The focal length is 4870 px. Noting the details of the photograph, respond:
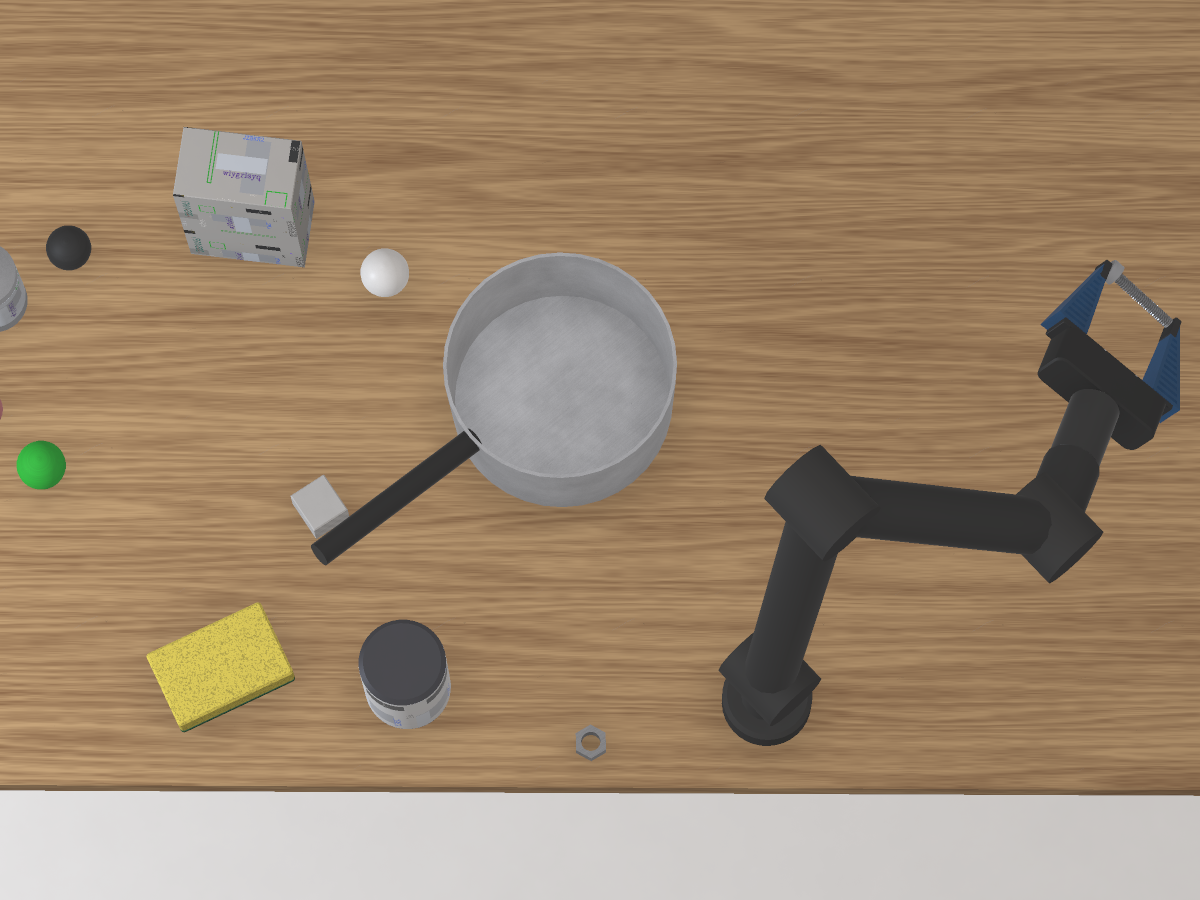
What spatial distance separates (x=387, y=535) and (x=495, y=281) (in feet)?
0.801

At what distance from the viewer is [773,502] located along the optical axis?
11.823ft

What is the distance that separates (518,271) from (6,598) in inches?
20.80

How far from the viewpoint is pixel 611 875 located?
479.9 cm

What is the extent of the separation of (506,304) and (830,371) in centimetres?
29.0

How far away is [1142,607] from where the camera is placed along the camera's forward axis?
421.9 centimetres

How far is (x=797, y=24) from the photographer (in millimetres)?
4356

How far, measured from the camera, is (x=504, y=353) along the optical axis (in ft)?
14.034

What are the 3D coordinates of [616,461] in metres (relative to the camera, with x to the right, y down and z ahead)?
(0.014, 0.010, 4.137)

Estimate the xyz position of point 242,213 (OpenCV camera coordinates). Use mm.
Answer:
(-306, -202, 4166)

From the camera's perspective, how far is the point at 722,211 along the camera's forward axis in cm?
431.3

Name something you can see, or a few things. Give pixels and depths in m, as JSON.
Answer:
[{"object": "block", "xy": [319, 506], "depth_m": 4.216}, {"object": "ball", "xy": [384, 272], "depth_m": 4.257}]

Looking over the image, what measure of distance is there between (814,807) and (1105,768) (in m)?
0.674

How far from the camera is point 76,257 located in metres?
4.273

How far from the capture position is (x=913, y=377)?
427.3 centimetres
